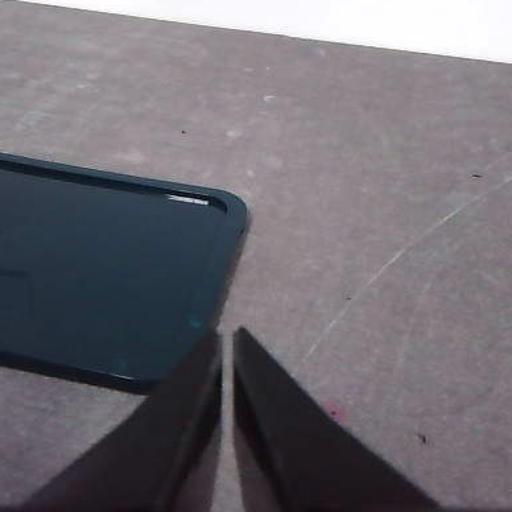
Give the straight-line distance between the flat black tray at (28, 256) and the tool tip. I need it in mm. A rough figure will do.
225
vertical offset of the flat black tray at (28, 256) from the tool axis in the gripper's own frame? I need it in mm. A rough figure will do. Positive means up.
-71
